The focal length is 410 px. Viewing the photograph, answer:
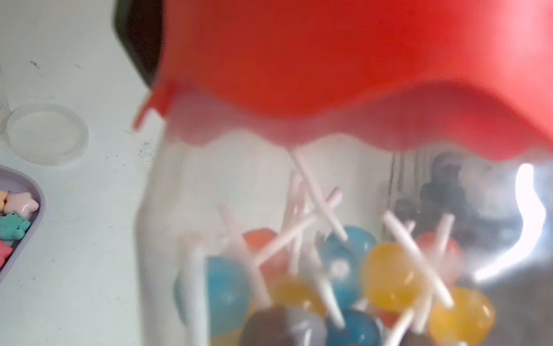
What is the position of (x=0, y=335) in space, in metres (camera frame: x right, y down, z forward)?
(-0.207, 0.119, 0.345)

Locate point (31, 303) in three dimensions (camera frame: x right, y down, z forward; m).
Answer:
(-0.195, 0.102, 0.365)

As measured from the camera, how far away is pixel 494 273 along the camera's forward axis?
7.2 centimetres

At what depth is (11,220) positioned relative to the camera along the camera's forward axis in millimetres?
386

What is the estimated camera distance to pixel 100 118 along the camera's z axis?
1.620 ft

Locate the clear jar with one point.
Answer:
(547,315)

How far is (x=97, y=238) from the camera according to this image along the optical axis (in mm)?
414

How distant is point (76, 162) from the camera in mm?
453

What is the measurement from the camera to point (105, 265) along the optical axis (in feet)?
1.313

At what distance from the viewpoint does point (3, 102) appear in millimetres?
464

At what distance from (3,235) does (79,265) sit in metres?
0.058

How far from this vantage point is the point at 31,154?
443 millimetres

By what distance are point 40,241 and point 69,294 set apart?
5.3 centimetres

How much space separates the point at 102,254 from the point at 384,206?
1.246ft

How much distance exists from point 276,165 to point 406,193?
0.086ft
